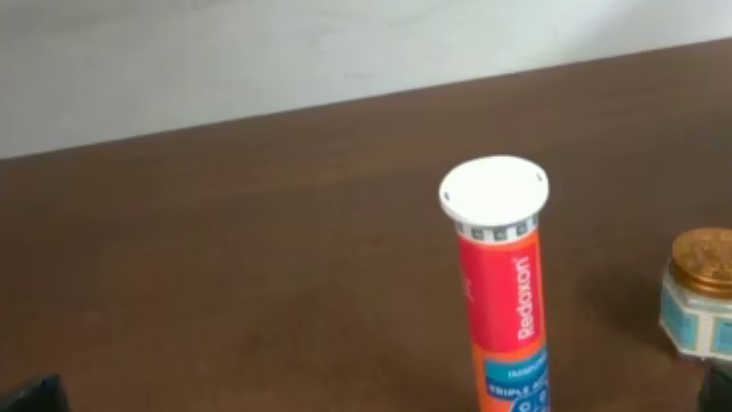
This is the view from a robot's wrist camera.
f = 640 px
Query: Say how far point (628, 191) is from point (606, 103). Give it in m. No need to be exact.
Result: 0.14 m
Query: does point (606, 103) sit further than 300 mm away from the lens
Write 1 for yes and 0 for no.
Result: 1
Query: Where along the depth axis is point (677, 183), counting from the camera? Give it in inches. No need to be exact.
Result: 16 in
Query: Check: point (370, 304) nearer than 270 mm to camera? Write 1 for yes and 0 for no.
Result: 0
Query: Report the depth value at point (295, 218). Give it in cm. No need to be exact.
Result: 47 cm
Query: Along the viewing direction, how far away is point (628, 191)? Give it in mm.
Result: 418 mm
